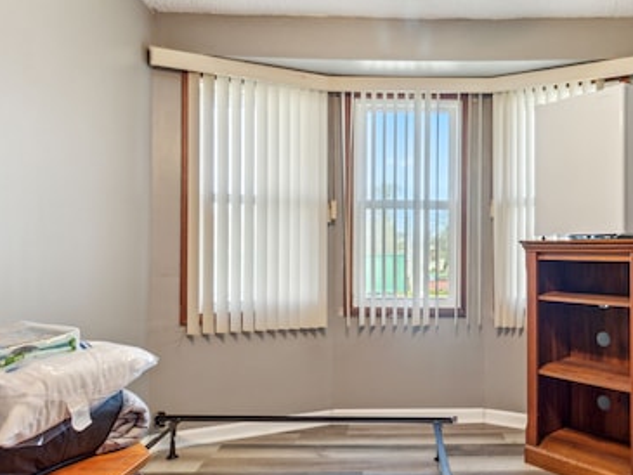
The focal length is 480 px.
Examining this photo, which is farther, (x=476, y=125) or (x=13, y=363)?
(x=476, y=125)

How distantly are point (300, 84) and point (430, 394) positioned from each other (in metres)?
1.93

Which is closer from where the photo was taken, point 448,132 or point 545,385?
point 545,385

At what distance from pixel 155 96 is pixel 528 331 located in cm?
221

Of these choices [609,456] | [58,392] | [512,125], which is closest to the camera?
[58,392]

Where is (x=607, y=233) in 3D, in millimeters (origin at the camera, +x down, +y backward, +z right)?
(-21, -1797, 1215)

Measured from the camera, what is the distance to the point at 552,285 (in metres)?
2.20

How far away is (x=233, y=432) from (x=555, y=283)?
6.31 ft

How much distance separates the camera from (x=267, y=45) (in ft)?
8.74

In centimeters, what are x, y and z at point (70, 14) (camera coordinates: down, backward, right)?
(-86, -215, -92)

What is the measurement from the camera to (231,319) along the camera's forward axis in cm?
270

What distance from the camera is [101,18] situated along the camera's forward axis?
2.33 meters

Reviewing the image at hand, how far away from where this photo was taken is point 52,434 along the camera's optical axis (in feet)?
4.11

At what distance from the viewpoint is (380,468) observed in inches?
85.7

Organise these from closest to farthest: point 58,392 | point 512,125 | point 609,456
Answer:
point 58,392, point 609,456, point 512,125

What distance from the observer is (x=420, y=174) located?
272 cm

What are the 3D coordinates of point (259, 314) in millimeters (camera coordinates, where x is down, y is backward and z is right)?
(429, -2731, -283)

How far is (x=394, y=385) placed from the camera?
9.05 feet

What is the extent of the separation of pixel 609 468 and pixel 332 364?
1555 mm

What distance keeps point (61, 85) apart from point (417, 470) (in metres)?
2.18

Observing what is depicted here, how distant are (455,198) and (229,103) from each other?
1332 mm

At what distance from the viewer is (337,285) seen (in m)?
2.85

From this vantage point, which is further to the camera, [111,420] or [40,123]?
[40,123]
